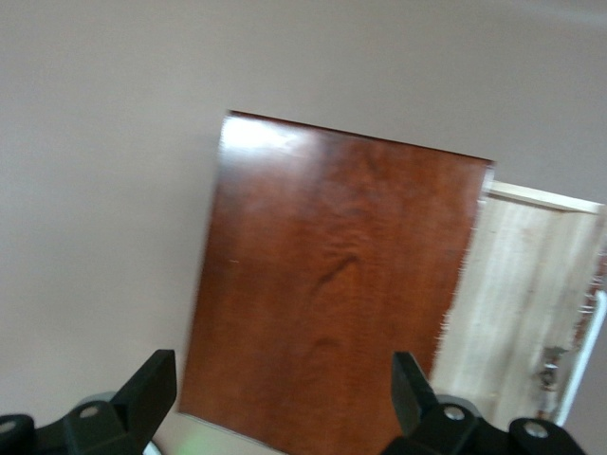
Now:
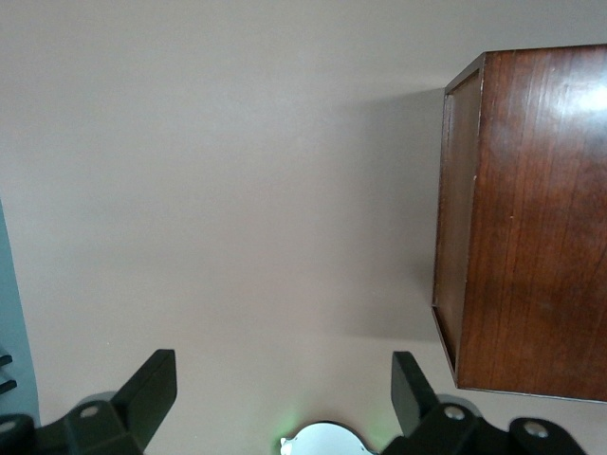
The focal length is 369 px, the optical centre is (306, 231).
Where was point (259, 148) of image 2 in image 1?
[123, 155]
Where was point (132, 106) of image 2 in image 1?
[24, 92]
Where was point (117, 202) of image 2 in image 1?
out of view
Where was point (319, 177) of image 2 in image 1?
[168, 194]
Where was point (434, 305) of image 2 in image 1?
hidden
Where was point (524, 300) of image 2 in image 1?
[237, 341]
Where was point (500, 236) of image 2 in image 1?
[223, 276]
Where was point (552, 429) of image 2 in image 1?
on the gripper
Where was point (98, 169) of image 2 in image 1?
out of view
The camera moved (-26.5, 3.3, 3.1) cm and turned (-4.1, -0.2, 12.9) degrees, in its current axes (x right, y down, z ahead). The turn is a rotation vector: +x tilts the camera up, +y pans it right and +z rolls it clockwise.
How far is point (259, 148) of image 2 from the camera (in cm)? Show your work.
Match in image 1: (123, 155)
Lens distortion: small
Corrected for the turn = (123, 155) rotated by (4.1, 0.2, -12.9) degrees = (107, 171)
Disparity in x = 107 - 259 = -152 px
Pixels from centre = 107 - 306 = -199 px
Depth = (focal length * move right - pixels from centre * move ahead) / disparity = (369 * (-26.5) - (-199) * 3.1) / (-152) = (-9778.5 - (-616.9)) / (-152) = -9161.6 / (-152) = 60.3 cm
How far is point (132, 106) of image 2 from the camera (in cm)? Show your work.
Match in image 1: (24, 92)
Lens distortion: small
Corrected for the turn = (24, 92) rotated by (4.1, 0.2, -12.9) degrees = (-8, 130)
Disparity in x = -8 - 132 = -140 px
Pixels from centre = -8 - 306 = -314 px
Depth = (focal length * move right - pixels from centre * move ahead) / disparity = (369 * (-26.5) - (-314) * 3.1) / (-140) = (-9778.5 - (-973.4)) / (-140) = -8805.1 / (-140) = 62.9 cm
